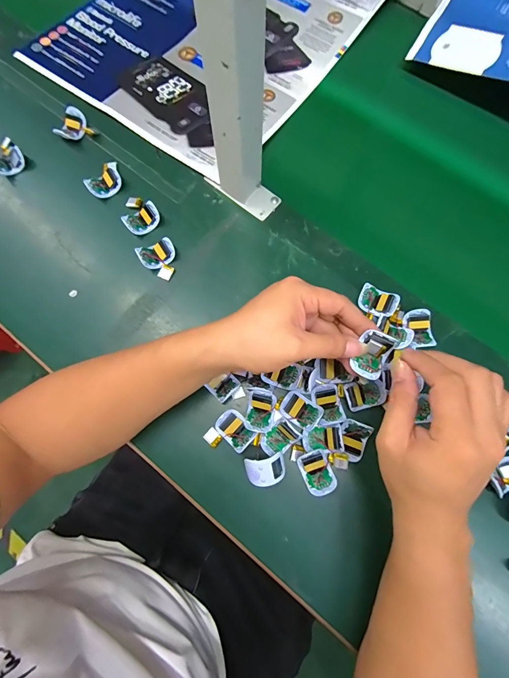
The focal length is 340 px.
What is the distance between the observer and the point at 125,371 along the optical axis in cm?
29.9

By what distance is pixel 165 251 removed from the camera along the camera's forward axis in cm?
40.4

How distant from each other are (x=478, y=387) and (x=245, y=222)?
0.308m

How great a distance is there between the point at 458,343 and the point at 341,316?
18.3 centimetres

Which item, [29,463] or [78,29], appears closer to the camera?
[29,463]

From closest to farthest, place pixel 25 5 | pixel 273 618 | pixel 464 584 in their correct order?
pixel 464 584 → pixel 273 618 → pixel 25 5

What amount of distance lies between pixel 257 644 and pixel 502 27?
0.893 meters

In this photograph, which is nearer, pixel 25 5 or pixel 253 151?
pixel 253 151

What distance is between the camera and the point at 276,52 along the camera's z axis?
0.502 meters

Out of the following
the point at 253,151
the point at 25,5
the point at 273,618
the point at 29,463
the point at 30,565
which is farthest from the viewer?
the point at 25,5

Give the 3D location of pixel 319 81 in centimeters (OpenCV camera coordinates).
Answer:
(9.4, -37.3, 49.1)

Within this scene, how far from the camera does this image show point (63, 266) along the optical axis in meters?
0.411

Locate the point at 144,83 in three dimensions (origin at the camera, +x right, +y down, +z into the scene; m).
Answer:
(-0.156, -0.361, 0.479)

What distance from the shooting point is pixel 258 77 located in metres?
0.284

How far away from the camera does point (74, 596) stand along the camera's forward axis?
32.9 centimetres

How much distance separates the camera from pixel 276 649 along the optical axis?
44.7 centimetres

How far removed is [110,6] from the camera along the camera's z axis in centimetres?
51.4

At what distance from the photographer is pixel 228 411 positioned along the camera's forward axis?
36.5 cm

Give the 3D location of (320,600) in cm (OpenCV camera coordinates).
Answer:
(6.5, 25.7, 33.3)

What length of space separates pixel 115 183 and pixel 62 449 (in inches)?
12.64

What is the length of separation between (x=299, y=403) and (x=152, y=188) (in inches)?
12.81

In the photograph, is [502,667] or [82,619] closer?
[82,619]

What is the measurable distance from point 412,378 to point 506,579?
250 mm
